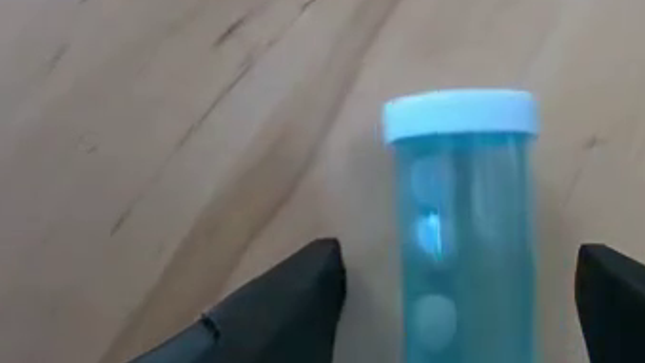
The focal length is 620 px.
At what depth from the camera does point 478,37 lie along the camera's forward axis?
5.01 inches

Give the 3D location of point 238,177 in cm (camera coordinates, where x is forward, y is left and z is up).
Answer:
(11.4, 1.5, 0.1)

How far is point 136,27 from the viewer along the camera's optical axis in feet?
0.370

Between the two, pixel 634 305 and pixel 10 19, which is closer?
pixel 634 305

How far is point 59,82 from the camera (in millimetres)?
109

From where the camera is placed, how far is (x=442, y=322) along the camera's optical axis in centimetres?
10.4

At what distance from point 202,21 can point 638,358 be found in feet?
0.299

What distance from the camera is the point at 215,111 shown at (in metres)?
0.114

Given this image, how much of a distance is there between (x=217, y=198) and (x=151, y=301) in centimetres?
2.0

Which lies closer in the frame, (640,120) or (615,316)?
(615,316)

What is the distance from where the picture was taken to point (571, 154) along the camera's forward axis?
0.130 metres

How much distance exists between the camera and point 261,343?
0.071 meters

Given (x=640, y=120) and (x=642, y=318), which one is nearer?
(x=642, y=318)

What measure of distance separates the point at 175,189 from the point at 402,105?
0.137 feet

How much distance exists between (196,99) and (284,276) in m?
0.040

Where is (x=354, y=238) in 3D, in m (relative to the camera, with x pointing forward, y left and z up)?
(0.118, -0.006, -0.011)

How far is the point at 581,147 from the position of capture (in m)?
0.130

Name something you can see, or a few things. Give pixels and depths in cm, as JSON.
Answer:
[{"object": "blue bottle", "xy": [459, 297], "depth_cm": 10.3}]
